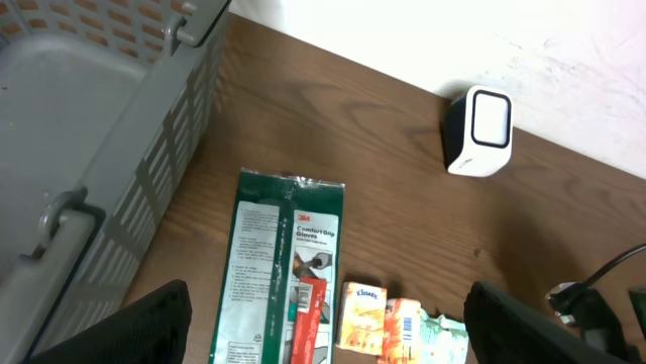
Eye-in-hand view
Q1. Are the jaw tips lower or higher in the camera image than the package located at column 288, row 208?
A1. The jaw tips are lower in the camera image.

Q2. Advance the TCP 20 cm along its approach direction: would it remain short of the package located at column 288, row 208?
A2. Yes

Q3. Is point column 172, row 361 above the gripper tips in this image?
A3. No.

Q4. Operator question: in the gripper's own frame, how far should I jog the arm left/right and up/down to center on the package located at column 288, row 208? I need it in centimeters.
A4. Move 5 cm to the left and 14 cm down.

